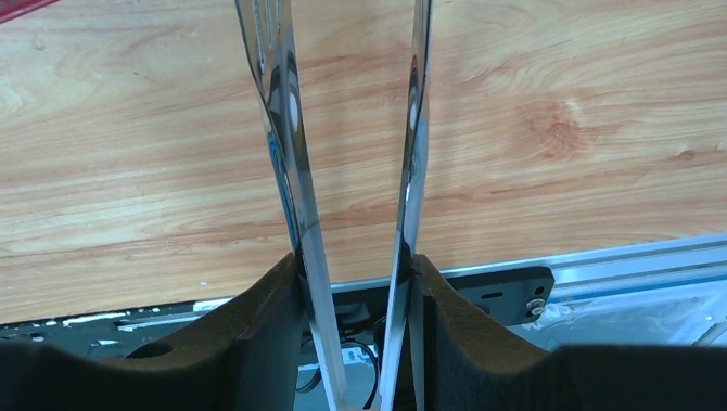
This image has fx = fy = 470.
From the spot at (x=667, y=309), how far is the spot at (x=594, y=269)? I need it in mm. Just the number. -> 125
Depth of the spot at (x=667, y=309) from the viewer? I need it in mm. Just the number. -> 399
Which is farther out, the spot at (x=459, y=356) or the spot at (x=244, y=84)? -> spot at (x=244, y=84)
